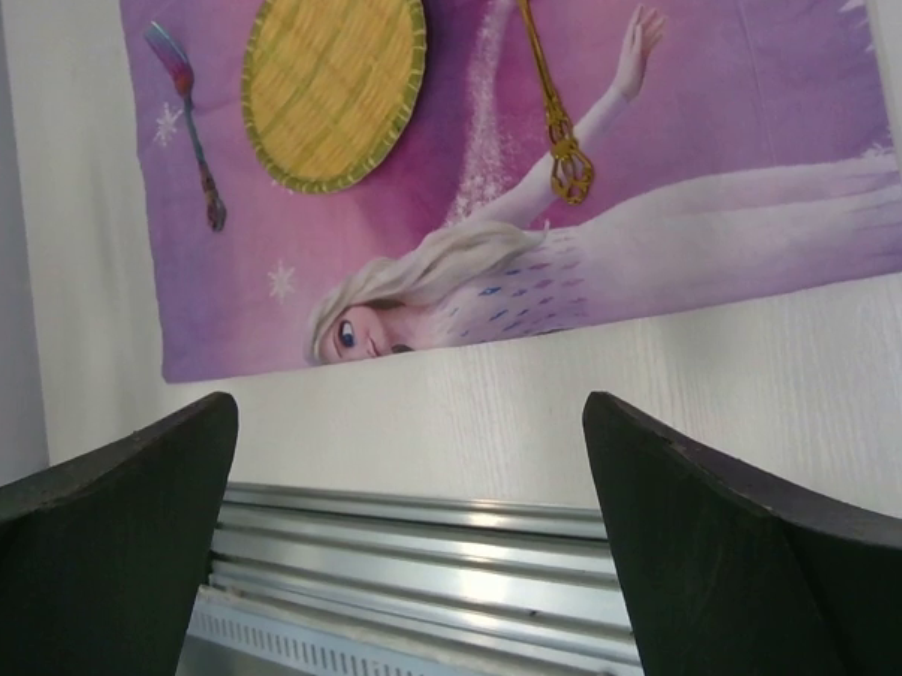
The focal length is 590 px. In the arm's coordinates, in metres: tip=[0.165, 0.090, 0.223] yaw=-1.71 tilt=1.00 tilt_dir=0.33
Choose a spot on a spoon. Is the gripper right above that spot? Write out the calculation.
Spoon: at (543, 80)
Going straight down, the gripper lands at: (634, 350)
Gap right in the image ≈ -0.053 m
Gap up in the image ≈ 0.160 m
Image right, in the arm's axes = (cos(yaw), sin(yaw)) = (cos(-1.71), sin(-1.71)) = (-0.139, -0.990)
Image up, in the arm's axes = (-sin(yaw), cos(yaw)) = (0.990, -0.139)
Move = gap right · image right + gap up · image up = -0.053 · (-0.139, -0.990) + 0.160 · (0.990, -0.139) = (0.166, 0.030) m
Target = tip + move = (0.165, 0.090) + (0.166, 0.030) = (0.331, 0.120) m
Length of the move = √(0.166² + 0.030²) = 0.169 m
Lined up (within 0.02 m)? 0.169 ≥ 0.02, so no
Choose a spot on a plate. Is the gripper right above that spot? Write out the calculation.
Plate: at (335, 71)
Going straight down, the gripper lands at: (634, 350)
Gap right in the image ≈ -0.215 m
Gap up in the image ≈ 0.199 m
Image right, in the arm's axes = (cos(yaw), sin(yaw)) = (cos(-1.71), sin(-1.71)) = (-0.139, -0.990)
Image up, in the arm's axes = (-sin(yaw), cos(yaw)) = (0.990, -0.139)
Move = gap right · image right + gap up · image up = -0.215 · (-0.139, -0.990) + 0.199 · (0.990, -0.139) = (0.227, 0.185) m
Target = tip + move = (0.165, 0.090) + (0.227, 0.185) = (0.392, 0.275) m
Length of the move = √(0.227² + 0.185²) = 0.293 m
Lined up (within 0.02 m)? 0.293 ≥ 0.02, so no
